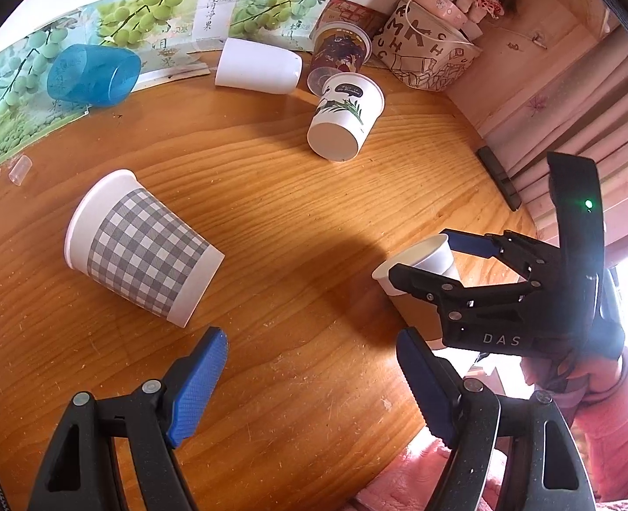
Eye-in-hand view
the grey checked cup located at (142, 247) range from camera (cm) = 11.5
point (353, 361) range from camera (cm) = 20.2
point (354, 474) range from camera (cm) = 16.5
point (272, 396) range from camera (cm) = 16.9
